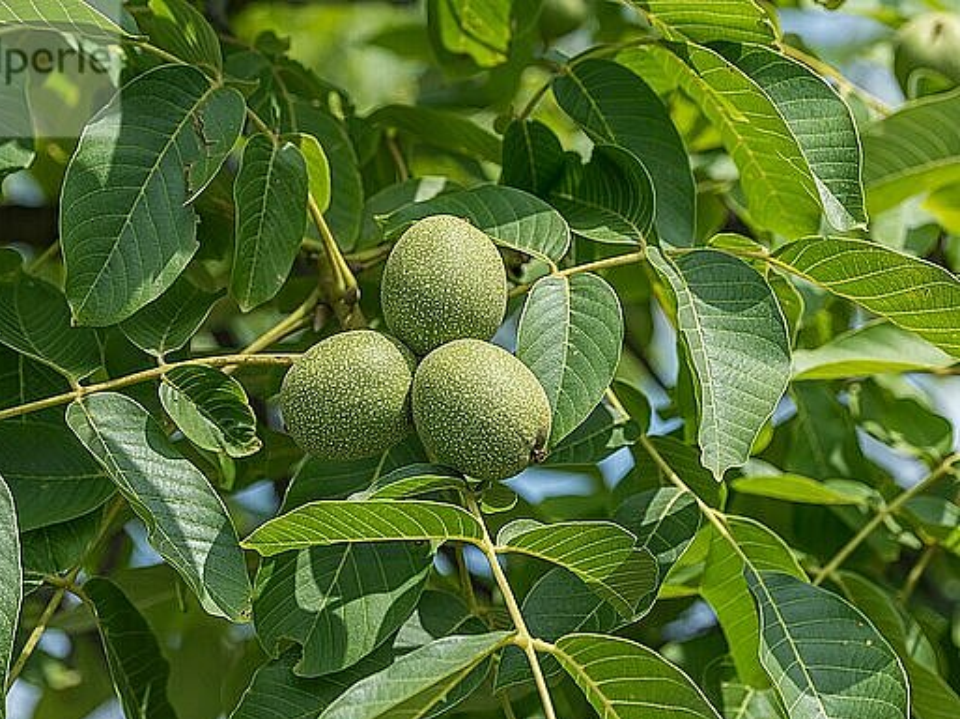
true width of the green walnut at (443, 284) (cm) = 4.2
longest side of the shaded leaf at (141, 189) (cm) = 9.5
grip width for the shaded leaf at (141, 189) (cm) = 4.7
